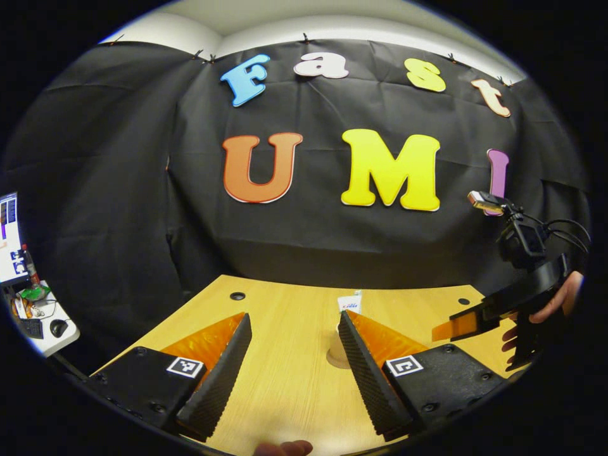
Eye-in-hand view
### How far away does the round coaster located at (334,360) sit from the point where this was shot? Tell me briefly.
Roughly 36.7 centimeters.

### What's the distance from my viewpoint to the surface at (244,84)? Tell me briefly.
Looks like 70.3 centimeters.

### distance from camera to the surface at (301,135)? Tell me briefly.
68.8 centimeters or so.

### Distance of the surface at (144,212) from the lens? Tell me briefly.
67.6 centimeters or so.

